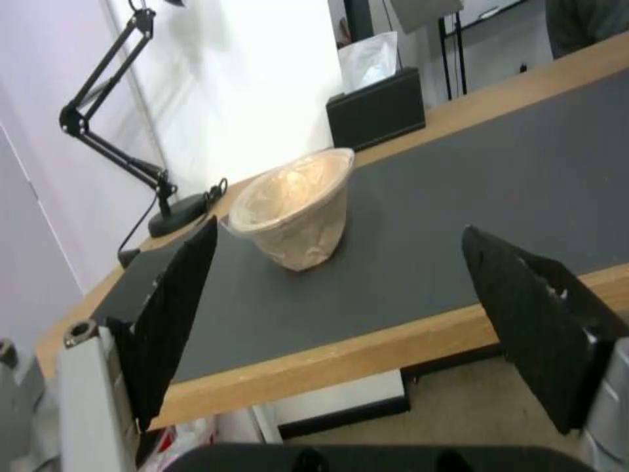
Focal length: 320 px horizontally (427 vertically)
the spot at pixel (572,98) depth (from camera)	50 centimetres
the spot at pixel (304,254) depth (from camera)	34 centimetres
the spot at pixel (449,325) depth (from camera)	24 centimetres
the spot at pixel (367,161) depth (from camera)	62 centimetres
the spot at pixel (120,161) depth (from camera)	72 centimetres
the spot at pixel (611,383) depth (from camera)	7 centimetres
